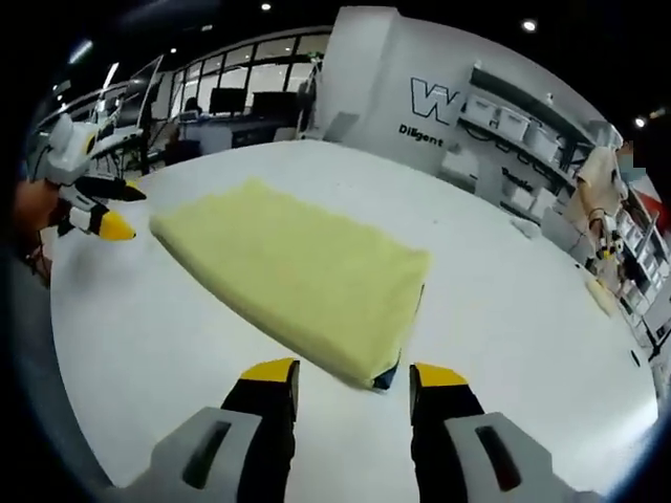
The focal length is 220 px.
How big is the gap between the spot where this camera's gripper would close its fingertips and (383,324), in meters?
0.064

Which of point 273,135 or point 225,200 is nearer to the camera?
point 225,200

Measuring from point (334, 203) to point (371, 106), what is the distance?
8.111ft

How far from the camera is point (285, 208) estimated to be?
336 mm

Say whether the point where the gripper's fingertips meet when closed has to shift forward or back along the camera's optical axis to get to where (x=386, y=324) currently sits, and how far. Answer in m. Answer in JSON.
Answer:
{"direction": "forward", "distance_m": 0.061}

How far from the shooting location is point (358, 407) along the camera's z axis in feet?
0.443

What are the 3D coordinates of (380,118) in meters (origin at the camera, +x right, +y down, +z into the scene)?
(0.379, -1.683, 2.193)

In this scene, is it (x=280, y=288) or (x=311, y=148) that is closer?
(x=280, y=288)

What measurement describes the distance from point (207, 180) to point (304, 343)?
1.419 feet

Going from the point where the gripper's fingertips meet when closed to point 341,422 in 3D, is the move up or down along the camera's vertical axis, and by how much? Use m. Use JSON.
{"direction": "down", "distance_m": 0.055}

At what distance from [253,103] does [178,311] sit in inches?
159.11

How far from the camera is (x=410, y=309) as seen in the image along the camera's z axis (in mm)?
208

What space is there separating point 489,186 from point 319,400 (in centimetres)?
178.9

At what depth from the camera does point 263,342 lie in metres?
0.160

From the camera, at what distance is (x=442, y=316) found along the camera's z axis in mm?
227

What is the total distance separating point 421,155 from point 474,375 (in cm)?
258.0

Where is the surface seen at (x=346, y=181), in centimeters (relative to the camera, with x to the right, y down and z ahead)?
(-0.3, -19.8, 52.3)

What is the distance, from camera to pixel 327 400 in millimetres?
135

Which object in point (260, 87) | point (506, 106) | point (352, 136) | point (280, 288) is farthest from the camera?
point (260, 87)

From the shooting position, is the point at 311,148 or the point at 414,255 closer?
the point at 414,255

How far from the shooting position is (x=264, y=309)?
0.182 m

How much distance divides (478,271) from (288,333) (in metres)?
0.310

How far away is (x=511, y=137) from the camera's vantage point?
1260 mm

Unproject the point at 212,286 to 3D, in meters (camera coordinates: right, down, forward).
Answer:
(-0.134, 0.024, 0.188)

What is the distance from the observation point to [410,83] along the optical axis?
1829 mm

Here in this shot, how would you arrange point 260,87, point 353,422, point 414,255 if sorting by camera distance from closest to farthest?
point 353,422 → point 414,255 → point 260,87

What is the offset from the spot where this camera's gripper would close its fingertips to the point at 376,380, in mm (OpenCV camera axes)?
(10, 32, 18)
